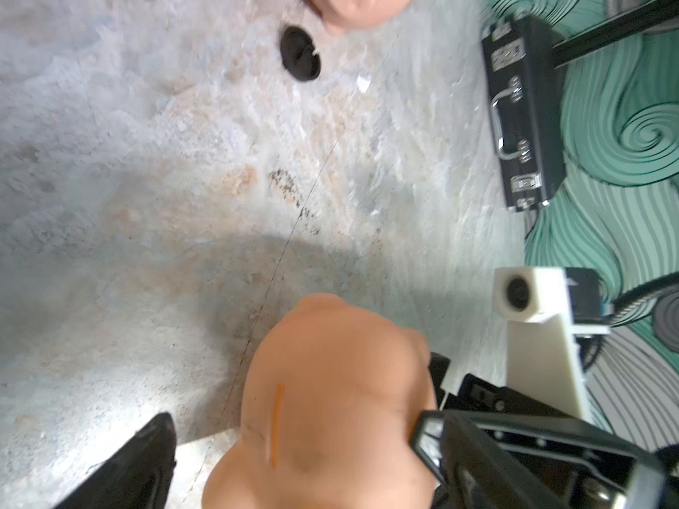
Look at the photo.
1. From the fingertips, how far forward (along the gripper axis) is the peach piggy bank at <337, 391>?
Approximately 0.9 inches
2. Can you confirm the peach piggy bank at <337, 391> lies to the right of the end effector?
Yes
